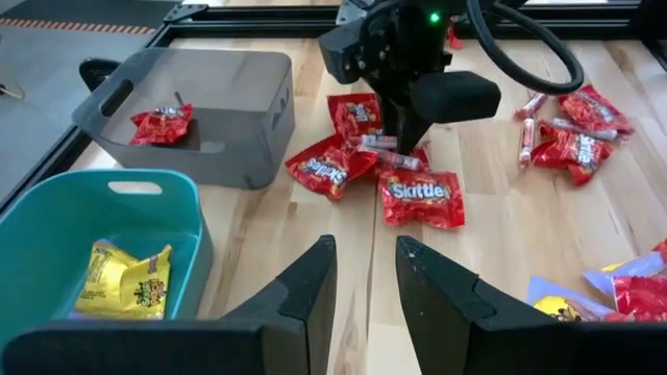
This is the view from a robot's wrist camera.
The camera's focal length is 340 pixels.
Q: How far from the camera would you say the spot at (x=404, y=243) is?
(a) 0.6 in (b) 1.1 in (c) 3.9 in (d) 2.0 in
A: (c)
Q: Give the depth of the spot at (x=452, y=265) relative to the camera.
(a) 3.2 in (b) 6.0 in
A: (a)
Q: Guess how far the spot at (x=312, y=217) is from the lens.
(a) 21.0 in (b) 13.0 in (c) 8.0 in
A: (b)
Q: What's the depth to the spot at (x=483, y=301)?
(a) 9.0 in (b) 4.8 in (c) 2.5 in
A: (c)
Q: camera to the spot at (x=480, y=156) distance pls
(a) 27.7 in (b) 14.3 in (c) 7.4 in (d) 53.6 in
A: (b)
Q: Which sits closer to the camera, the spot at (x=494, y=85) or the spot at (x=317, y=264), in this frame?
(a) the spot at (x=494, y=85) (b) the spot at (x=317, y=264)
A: (b)
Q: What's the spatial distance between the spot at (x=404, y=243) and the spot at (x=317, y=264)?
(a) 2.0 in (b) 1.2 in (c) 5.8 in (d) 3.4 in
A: (b)
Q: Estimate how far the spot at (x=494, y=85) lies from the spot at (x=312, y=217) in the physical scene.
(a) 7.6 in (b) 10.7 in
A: (a)
